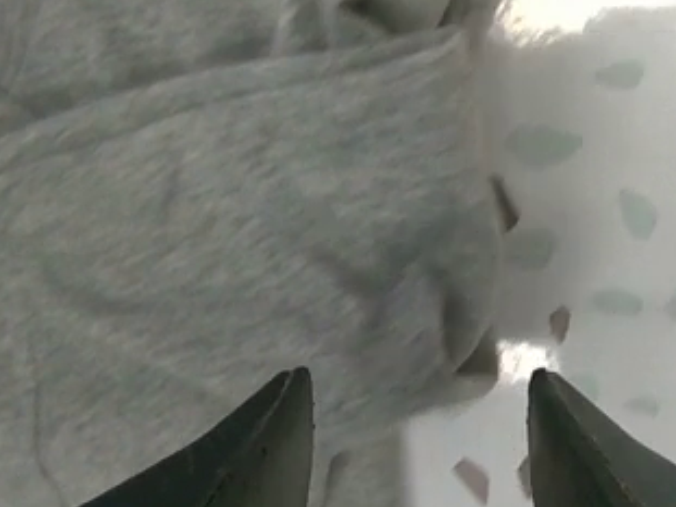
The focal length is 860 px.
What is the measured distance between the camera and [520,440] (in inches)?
8.41

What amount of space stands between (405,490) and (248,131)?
0.343 feet

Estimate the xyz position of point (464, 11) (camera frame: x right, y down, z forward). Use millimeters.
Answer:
(28, -52, 186)

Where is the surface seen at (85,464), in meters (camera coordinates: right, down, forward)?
(-0.065, 0.055, 0.228)

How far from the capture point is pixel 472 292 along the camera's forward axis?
0.175m

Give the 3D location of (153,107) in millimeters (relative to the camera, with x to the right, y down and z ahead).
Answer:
(-41, -32, 196)

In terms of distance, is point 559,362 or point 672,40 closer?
point 672,40

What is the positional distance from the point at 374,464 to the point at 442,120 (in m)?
0.096

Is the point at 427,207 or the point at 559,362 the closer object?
the point at 427,207

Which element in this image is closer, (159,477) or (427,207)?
(159,477)

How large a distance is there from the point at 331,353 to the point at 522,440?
5.9 cm

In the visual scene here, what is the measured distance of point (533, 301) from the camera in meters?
0.205

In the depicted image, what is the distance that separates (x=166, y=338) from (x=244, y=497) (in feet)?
0.372

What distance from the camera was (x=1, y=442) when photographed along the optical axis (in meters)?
0.241

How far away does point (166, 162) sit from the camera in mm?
200

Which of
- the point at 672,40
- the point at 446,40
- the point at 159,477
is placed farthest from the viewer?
the point at 672,40

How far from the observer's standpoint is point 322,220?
18.4cm

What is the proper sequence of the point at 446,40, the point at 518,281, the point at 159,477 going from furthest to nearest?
the point at 518,281 → the point at 446,40 → the point at 159,477

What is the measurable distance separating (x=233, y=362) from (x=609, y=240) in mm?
92

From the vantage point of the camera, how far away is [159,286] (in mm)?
205

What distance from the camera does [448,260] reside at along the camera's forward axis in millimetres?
175

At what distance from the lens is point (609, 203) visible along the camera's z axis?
0.195 meters
